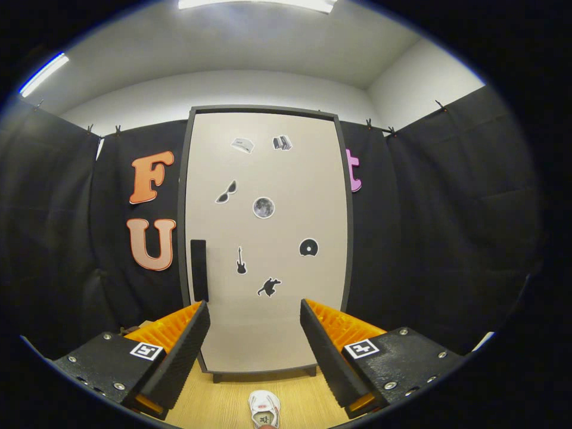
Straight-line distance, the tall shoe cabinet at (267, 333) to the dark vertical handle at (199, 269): 23.5 cm.
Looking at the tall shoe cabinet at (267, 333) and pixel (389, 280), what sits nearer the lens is the tall shoe cabinet at (267, 333).
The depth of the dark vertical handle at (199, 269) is 31.6 cm.
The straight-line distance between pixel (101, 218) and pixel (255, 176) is 102.3 cm.
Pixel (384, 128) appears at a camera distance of 117.5 cm.
